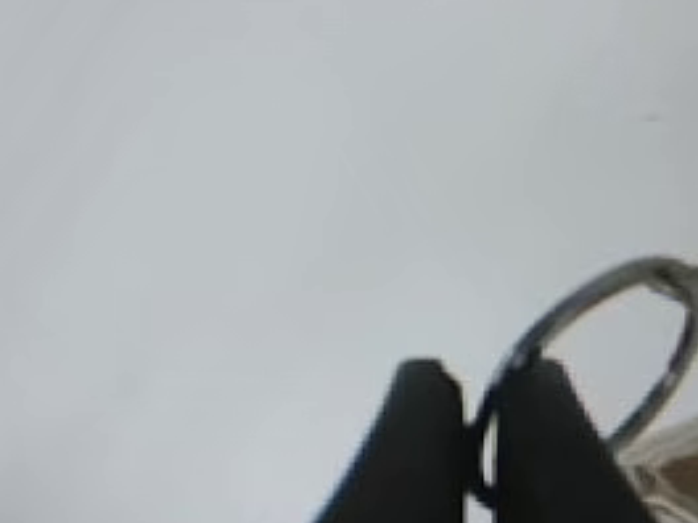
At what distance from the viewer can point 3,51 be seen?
345 mm

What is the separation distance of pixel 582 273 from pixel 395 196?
0.150ft

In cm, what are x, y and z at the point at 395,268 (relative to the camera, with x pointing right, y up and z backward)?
(0.9, -0.1, -24.9)

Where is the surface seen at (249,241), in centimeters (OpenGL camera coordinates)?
(-2.0, 0.4, -27.5)

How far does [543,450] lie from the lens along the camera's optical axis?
98mm

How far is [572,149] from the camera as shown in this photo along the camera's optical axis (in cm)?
23.2

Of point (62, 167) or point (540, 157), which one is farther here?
point (62, 167)

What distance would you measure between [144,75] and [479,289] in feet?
0.373

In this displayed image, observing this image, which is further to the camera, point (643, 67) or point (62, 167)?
point (62, 167)

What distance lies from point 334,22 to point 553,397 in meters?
0.181

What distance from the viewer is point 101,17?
0.325m

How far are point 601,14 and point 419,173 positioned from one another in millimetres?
47

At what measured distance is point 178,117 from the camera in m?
0.298

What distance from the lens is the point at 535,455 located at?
0.098m

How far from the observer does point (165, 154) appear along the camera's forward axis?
29.8 cm

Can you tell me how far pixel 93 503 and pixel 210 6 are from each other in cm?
11.3

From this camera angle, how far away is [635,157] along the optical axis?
8.79 inches

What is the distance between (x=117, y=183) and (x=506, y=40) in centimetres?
10.4

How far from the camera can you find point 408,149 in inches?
10.02

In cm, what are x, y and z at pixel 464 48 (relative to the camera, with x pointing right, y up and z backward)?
(2.3, 4.2, -25.3)
